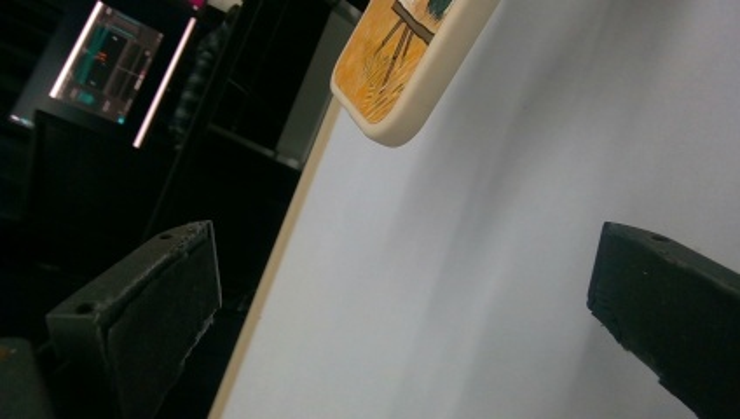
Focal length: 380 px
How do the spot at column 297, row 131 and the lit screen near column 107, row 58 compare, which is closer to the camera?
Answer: The lit screen near column 107, row 58.
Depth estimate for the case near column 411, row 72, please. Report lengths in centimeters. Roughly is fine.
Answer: Roughly 12 cm.
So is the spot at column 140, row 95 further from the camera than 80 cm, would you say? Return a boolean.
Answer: True
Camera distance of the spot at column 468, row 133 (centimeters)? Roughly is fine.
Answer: Roughly 23 cm.
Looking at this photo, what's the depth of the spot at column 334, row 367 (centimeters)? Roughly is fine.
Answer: Roughly 26 cm.
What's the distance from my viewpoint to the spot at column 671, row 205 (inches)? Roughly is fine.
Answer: Roughly 5 in.
